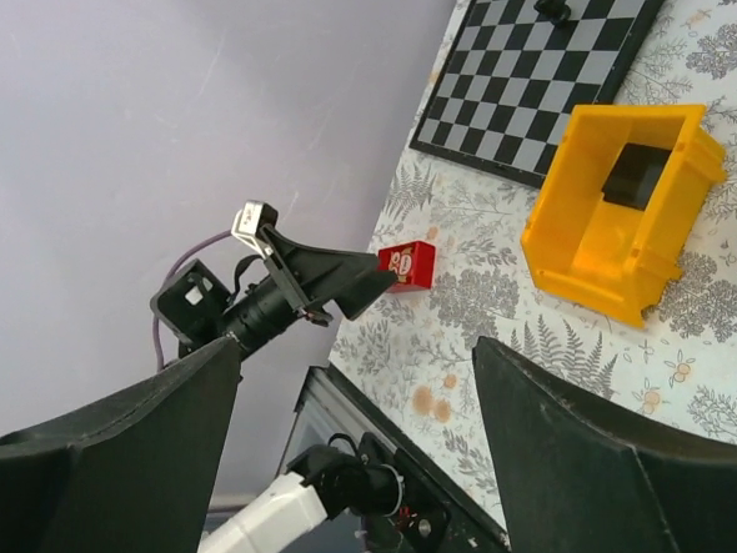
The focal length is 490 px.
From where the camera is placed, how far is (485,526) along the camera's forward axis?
0.540 metres

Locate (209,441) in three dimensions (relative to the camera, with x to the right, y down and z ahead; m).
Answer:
(-0.040, 0.041, 0.121)

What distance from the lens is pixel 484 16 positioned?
713 millimetres

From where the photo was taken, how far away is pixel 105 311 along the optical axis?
71.0 cm

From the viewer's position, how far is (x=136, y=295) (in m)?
0.727

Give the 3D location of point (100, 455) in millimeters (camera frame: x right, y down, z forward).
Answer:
(-40, 26, 71)

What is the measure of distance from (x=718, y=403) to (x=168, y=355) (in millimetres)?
713

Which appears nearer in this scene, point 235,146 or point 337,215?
point 235,146

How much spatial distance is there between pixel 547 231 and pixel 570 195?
0.139 ft

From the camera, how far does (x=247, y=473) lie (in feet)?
2.967

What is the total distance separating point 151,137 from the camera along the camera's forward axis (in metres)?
0.683

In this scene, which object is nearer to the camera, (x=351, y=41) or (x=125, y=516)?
(x=125, y=516)

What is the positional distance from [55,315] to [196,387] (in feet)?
2.284

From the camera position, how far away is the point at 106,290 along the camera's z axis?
0.704m

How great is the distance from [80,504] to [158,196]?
71.0cm

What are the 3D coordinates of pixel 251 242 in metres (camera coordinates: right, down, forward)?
(-0.126, -0.036, 0.530)

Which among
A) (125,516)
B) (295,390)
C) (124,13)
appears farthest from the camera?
(295,390)

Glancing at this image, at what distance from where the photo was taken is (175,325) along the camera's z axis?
19.49 inches

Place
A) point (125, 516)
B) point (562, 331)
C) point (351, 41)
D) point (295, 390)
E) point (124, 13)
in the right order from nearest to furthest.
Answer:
point (125, 516) < point (562, 331) < point (124, 13) < point (351, 41) < point (295, 390)

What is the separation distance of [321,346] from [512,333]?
0.431 metres

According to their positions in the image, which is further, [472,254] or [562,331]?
[472,254]

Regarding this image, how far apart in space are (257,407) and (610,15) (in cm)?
77.8

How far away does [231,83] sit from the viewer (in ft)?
2.348
